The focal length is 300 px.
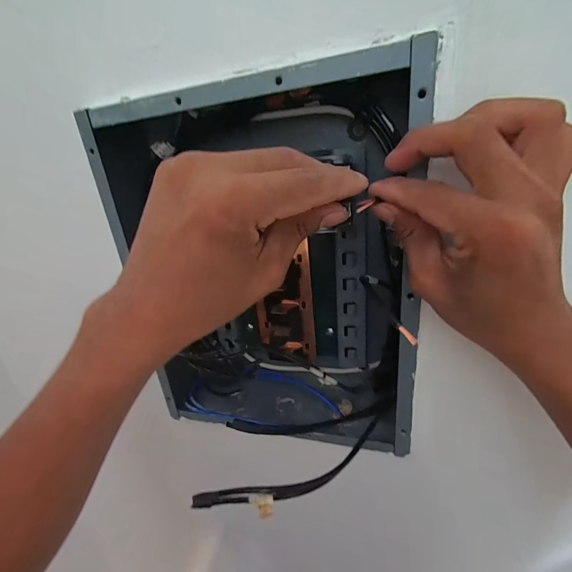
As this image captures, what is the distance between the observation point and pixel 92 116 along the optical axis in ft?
0.740

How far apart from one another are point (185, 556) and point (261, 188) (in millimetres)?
1128

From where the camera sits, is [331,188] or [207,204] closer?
[207,204]

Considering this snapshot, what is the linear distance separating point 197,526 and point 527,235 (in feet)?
3.701

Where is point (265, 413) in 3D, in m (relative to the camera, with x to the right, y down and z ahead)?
(-0.023, 0.143, 0.340)

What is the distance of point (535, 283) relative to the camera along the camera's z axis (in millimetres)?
139

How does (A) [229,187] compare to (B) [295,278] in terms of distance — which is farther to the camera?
(B) [295,278]

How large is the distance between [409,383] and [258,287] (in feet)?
0.524

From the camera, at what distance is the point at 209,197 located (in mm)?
108

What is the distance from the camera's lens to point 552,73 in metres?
0.406

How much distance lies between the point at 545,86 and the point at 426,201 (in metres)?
0.454

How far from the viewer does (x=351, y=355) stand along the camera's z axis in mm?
311

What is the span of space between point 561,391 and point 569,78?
46.0cm

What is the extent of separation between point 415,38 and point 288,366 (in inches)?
11.88

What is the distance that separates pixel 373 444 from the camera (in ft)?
0.897

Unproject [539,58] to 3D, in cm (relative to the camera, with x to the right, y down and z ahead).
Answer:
(34.6, -31.1, 41.3)

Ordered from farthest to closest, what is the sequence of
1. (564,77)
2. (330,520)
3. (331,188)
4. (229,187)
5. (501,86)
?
1. (330,520)
2. (501,86)
3. (564,77)
4. (331,188)
5. (229,187)

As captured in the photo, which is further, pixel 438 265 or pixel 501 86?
pixel 501 86

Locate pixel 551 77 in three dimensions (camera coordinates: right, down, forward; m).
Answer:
(0.357, -0.281, 0.407)

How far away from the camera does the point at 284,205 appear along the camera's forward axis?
0.413 feet

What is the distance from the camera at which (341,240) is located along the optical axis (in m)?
0.272

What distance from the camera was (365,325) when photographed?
30.2 centimetres

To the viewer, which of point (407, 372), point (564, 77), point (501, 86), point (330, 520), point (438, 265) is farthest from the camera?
point (330, 520)
